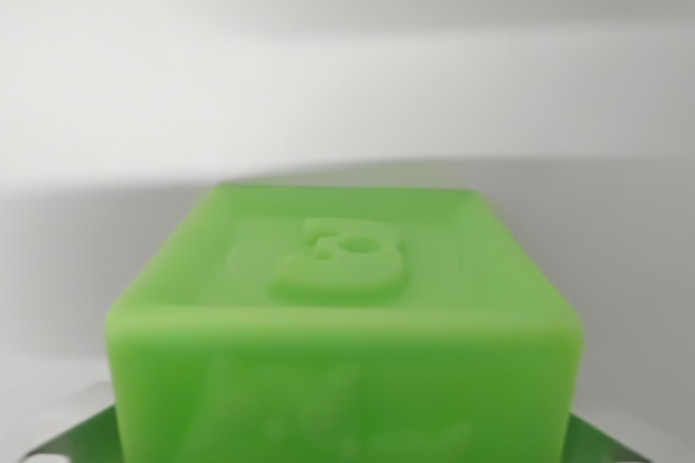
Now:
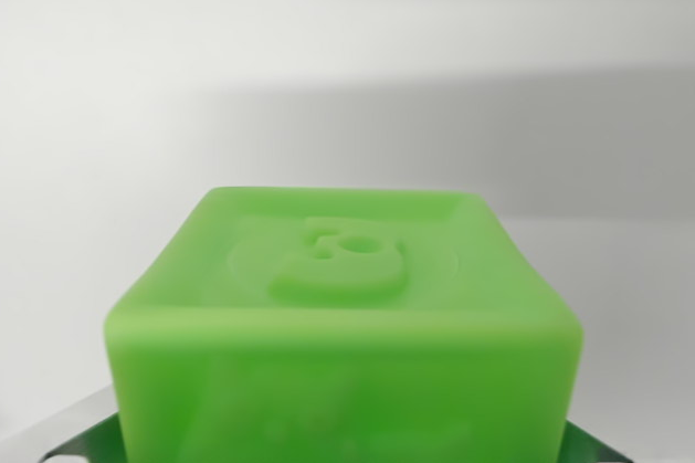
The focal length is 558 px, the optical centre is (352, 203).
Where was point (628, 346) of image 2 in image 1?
out of view
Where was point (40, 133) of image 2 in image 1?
out of view
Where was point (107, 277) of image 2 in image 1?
out of view
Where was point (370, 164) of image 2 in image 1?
hidden
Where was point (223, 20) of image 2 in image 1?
[25, 34]
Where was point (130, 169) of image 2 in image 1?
out of view
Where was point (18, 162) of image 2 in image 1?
out of view
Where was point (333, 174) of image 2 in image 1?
hidden
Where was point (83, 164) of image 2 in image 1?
out of view
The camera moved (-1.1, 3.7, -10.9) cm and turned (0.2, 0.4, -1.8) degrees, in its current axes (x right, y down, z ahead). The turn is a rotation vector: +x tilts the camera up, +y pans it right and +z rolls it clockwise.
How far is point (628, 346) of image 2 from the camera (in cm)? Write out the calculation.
In image 1: out of view, so can't triangulate
Depth ~ 25.1 cm
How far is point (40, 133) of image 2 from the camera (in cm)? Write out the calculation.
In image 1: out of view, so can't triangulate
Depth ~ 22.3 cm
